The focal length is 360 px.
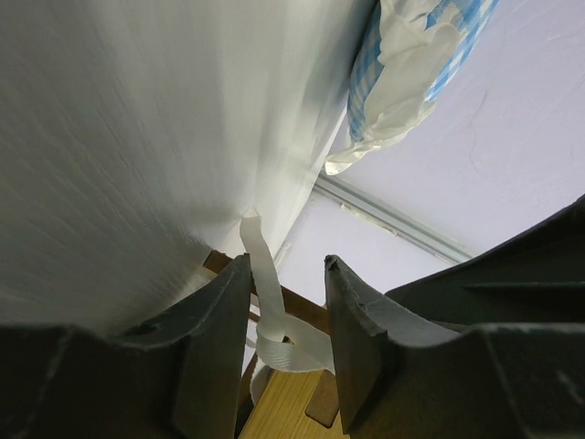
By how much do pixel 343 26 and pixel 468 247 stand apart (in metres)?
0.62

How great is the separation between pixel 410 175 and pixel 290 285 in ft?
0.93

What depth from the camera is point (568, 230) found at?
12.0 centimetres

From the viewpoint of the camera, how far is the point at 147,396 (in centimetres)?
4.9

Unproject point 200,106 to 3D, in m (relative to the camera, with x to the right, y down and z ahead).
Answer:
(-0.019, -0.024, 0.075)

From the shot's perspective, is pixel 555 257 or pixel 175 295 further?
pixel 175 295

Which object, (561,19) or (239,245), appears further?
(561,19)

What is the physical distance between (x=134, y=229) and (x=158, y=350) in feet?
0.12

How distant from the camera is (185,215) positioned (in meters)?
0.10

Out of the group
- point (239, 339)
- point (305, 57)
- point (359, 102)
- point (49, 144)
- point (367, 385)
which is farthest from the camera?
point (359, 102)

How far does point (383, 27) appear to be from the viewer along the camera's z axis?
0.15 metres

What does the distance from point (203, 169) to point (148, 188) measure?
0.03 m

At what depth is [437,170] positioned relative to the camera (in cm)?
54.2

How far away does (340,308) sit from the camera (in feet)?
0.33

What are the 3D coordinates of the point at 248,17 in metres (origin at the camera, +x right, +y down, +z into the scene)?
(-0.009, -0.042, 0.074)

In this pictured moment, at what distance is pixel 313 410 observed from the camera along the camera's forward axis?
15.3cm

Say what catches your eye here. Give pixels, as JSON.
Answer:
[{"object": "white tie", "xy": [265, 302]}]

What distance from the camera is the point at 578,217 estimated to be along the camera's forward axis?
118mm
